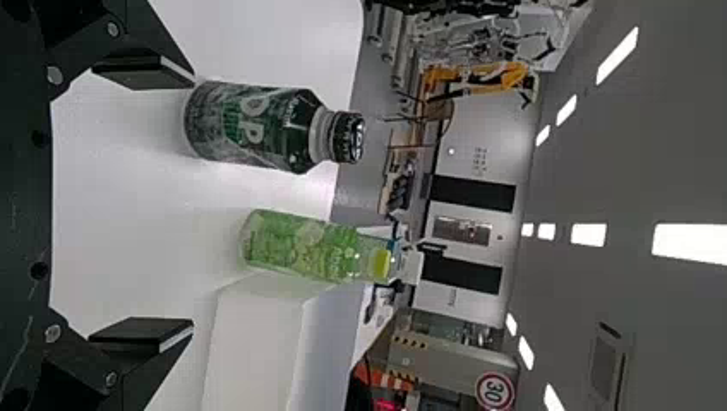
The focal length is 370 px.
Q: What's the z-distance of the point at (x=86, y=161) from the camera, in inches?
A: 8.4 in.
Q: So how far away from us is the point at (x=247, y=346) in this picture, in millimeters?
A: 355 mm.
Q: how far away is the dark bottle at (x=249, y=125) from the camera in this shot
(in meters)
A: 0.257 m.
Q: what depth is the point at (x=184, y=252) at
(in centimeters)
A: 30.8 cm.
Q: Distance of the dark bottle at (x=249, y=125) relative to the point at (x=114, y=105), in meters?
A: 0.080 m.
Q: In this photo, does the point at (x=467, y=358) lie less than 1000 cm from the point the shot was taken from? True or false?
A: True.
